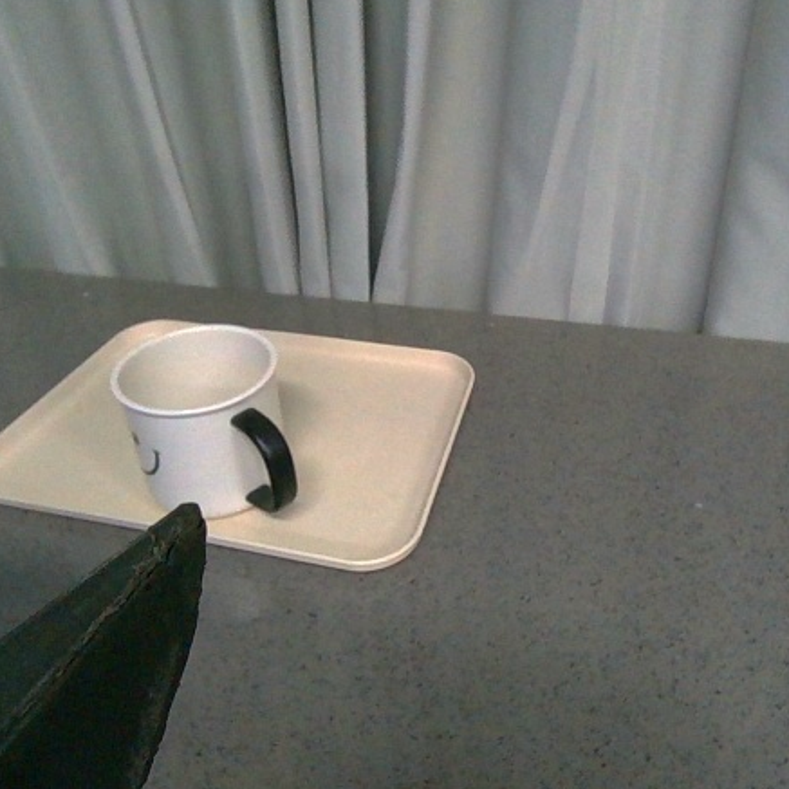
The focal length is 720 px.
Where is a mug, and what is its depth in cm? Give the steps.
Position in the image: (197, 390)
Edge pixels: (187, 327), (216, 518)
Size in the image = √((216 − 187)² + (518 − 327)²) = 193 px
True size ≈ 12.1 cm
Depth = focal length × true size ÷ size in the image = 720 × 12.1 ÷ 193 = 45.1 cm
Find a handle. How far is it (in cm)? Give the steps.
Position in the image: (253, 423)
Edge pixels: (256, 411), (275, 512)
Size in the image = √((275 − 256)² + (512 − 411)²) = 103 px
True size ≈ 6.1 cm
Depth = focal length × true size ÷ size in the image = 720 × 6.1 ÷ 103 = 42.6 cm
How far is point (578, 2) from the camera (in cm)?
47.6
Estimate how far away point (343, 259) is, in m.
0.66
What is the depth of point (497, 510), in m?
0.44
